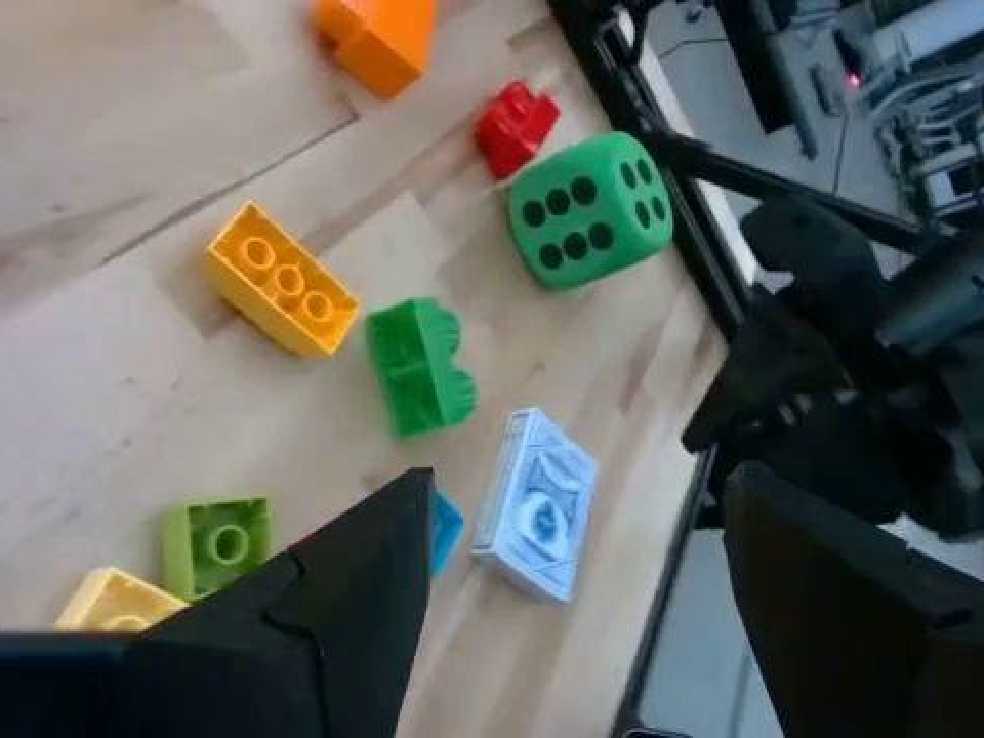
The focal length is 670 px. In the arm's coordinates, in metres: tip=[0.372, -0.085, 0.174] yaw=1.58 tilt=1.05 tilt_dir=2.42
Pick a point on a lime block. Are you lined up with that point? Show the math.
Lime block: pixel (220, 544)
Where the gripper would land if lowered straight down: (131, 556)
Offset right in the picture ≈ 0.023 m
Offset up in the picture ≈ 0.005 m
Picture right, in the arm's axes = (cos(yaw), sin(yaw)) = (cos(1.58), sin(1.58)) = (-0.009, 1.000)
Picture up, in the arm's axes = (-sin(yaw), cos(yaw)) = (-1.000, -0.009)
Move = offset right × picture right + offset up × picture up = 0.023 × (-0.009, 1.000) + 0.005 × (-1.000, -0.009) = (-0.005, 0.023) m
Target = tip + move = (0.372, -0.085) + (-0.005, 0.023) = (0.367, -0.062) m
Distance to move = √((-0.005)² + 0.023²) = 0.024 m
Lined up (within 0.02 m)? 0.024 ≥ 0.02, so no
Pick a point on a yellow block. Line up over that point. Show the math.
Yellow block: pixel (279, 281)
Where the gripper would land if lowered straight down: (131, 556)
Offset right in the picture ≈ 0.033 m
Offset up in the picture ≈ 0.113 m
Picture right, in the arm's axes = (cos(yaw), sin(yaw)) = (cos(1.58), sin(1.58)) = (-0.009, 1.000)
Picture up, in the arm's axes = (-sin(yaw), cos(yaw)) = (-1.000, -0.009)
Move = offset right × picture right + offset up × picture up = 0.033 × (-0.009, 1.000) + 0.113 × (-1.000, -0.009) = (-0.113, 0.032) m
Target = tip + move = (0.372, -0.085) + (-0.113, 0.032) = (0.259, -0.053) m
Distance to move = √((-0.113)² + 0.032²) = 0.117 m
Lined up before moving (within 0.02 m)? 0.117 ≥ 0.02, so no
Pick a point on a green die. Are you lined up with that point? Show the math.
Green die: pixel (587, 210)
Where the gripper would land if lowered straight down: (131, 556)
Offset right in the picture ≈ 0.196 m
Offset up in the picture ≈ 0.211 m
Picture right, in the arm's axes = (cos(yaw), sin(yaw)) = (cos(1.58), sin(1.58)) = (-0.009, 1.000)
Picture up, in the arm's axes = (-sin(yaw), cos(yaw)) = (-1.000, -0.009)
Move = offset right × picture right + offset up × picture up = 0.196 × (-0.009, 1.000) + 0.211 × (-1.000, -0.009) = (-0.213, 0.194) m
Target = tip + move = (0.372, -0.085) + (-0.213, 0.194) = (0.159, 0.109) m
Distance to move = √((-0.213)² + 0.194²) = 0.288 m
Lined up (within 0.02 m)? 0.288 ≥ 0.02, so no
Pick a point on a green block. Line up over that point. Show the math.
Green block: pixel (419, 367)
Where the gripper would land if lowered straight down: (131, 556)
Offset right in the picture ≈ 0.101 m
Offset up in the picture ≈ 0.091 m
Picture right, in the arm's axes = (cos(yaw), sin(yaw)) = (cos(1.58), sin(1.58)) = (-0.009, 1.000)
Picture up, in the arm's axes = (-sin(yaw), cos(yaw)) = (-1.000, -0.009)
Move = offset right × picture right + offset up × picture up = 0.101 × (-0.009, 1.000) + 0.091 × (-1.000, -0.009) = (-0.092, 0.100) m
Target = tip + move = (0.372, -0.085) + (-0.092, 0.100) = (0.280, 0.015) m
Distance to move = √((-0.092)² + 0.100²) = 0.136 m
Lined up before moving (within 0.02 m)? 0.136 ≥ 0.02, so no
